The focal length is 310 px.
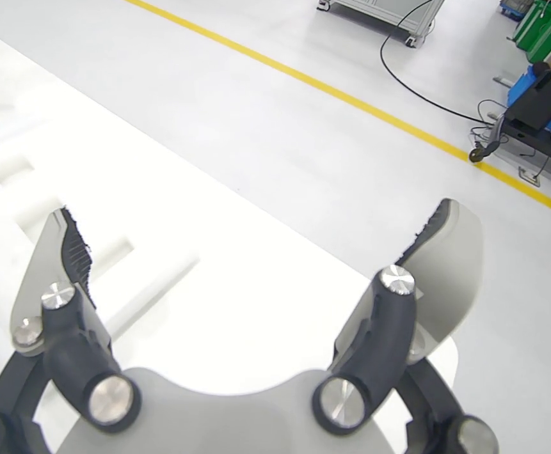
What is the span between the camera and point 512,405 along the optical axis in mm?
1039

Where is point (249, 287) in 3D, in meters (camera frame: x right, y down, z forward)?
(-0.035, 0.072, 0.365)

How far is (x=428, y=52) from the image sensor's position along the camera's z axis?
2.608 meters

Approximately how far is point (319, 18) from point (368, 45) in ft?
1.623

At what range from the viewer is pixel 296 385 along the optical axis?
66mm

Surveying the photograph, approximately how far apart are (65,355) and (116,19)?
2.336 m

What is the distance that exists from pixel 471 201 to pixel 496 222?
0.450ft

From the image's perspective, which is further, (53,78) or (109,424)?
(53,78)

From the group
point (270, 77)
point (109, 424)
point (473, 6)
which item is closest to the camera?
point (109, 424)

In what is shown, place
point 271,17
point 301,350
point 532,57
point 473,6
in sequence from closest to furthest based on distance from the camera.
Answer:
point 301,350 < point 271,17 < point 532,57 < point 473,6

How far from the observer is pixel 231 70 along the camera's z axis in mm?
1667

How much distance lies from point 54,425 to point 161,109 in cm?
136.1

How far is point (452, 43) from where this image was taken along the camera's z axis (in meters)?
2.937

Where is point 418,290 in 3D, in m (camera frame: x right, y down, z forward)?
(0.039, 0.018, 0.091)

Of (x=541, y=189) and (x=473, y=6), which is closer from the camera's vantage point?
(x=541, y=189)

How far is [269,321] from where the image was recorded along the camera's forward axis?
0.352 meters

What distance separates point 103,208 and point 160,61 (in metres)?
1.582

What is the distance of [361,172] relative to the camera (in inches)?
57.47

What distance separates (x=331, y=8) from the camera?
2.647 meters

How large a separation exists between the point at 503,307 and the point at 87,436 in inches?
59.56

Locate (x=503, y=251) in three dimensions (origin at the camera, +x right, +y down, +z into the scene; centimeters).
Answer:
(98.6, 10.9, 141.6)

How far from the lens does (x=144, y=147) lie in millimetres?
428

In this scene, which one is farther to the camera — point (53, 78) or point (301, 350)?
point (53, 78)
